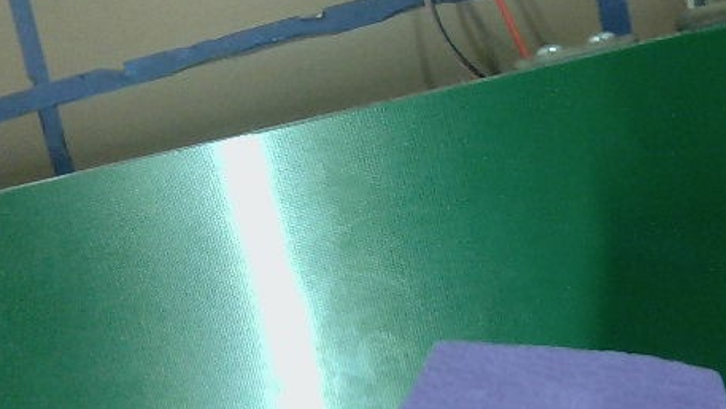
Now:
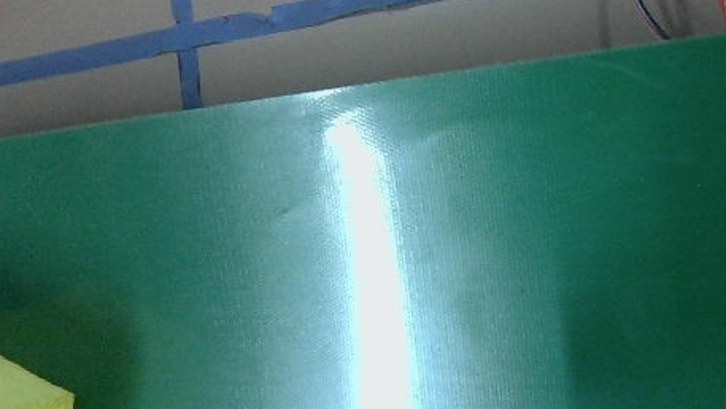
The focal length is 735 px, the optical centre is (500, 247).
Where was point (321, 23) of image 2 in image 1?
[172, 73]
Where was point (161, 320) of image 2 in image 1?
[58, 365]
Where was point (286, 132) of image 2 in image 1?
[147, 188]
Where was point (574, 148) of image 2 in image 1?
[391, 179]
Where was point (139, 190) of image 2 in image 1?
[19, 252]
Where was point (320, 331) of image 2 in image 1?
[202, 356]
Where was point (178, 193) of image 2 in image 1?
[57, 251]
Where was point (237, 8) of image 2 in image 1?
[91, 66]
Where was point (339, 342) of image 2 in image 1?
[220, 363]
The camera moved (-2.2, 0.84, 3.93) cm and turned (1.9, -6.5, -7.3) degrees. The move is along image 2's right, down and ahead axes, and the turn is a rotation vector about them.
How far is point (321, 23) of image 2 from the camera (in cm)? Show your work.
In image 1: (172, 73)
Lens distortion: small
With the camera's turn undone = (172, 73) rotated by (-1.9, 6.5, 7.3) degrees = (291, 72)
Disparity in y = 72 - 23 = 49 px
Pixels from centre = 72 - 247 = -175 px
Depth = (focal length · move down - pixels from centre · move ahead) / disparity = (735 · 0.84 - (-175) · 3.93) / 49 = (617.4 - (-687.75)) / 49 = 1305.15 / 49 = 26.6 cm
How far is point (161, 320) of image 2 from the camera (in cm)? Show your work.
In image 1: (58, 365)
Lens distortion: small
With the camera's turn undone = (58, 365) rotated by (-1.9, 6.5, 7.3) degrees = (151, 333)
Disparity in y = 333 - 320 = 13 px
Pixels from centre = 333 - 247 = 86 px
Depth = (focal length · move down - pixels from centre · move ahead) / disparity = (735 · 0.84 - 86 · 3.93) / 13 = (617.4 - 337.98) / 13 = 279.42 / 13 = 21.5 cm
